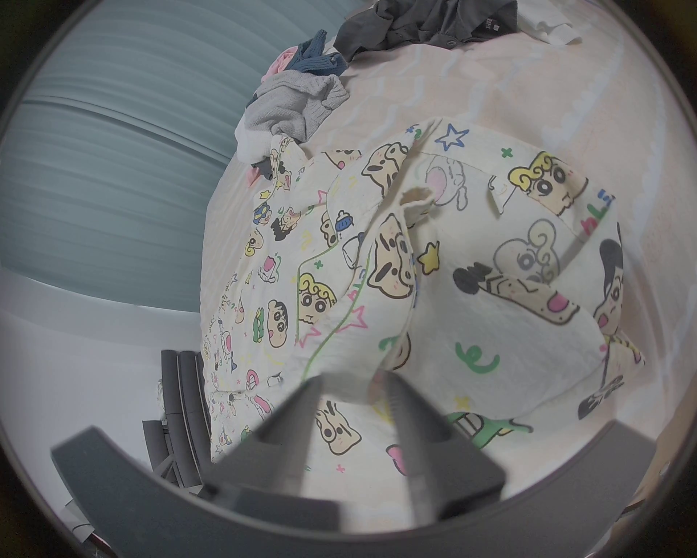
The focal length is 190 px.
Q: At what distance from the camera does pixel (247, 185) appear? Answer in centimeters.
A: 43.9 centimeters or so.
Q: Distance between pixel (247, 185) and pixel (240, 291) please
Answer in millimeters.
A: Around 324 millimeters, point to point.
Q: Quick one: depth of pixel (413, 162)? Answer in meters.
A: It's roughly 0.136 meters from the lens.
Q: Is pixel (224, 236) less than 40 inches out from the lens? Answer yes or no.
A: Yes.
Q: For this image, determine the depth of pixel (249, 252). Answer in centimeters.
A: 28.0 centimeters.
